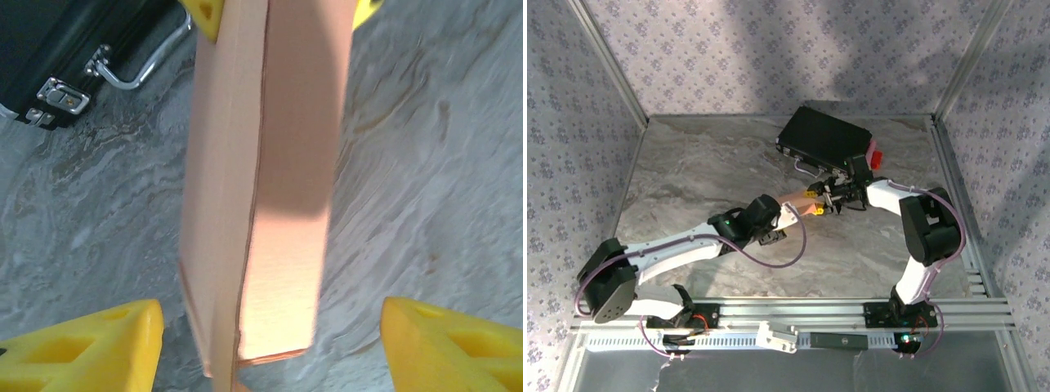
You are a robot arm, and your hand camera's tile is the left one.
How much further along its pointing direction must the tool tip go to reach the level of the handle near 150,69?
about 24.0 cm
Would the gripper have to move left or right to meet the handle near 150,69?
left
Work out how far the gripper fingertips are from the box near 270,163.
about 4.5 cm
